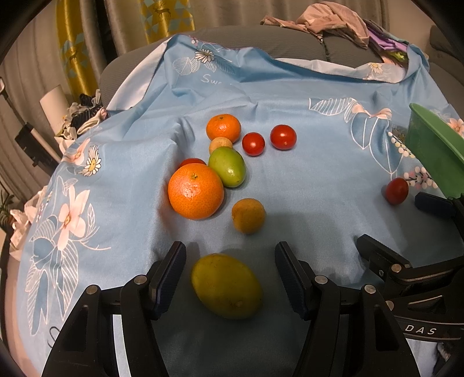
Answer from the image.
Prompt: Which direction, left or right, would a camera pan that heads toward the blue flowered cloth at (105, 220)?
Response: left

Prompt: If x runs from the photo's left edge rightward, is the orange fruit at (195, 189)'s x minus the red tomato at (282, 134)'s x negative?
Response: yes

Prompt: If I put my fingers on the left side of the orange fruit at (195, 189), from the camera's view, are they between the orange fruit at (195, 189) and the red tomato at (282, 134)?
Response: no

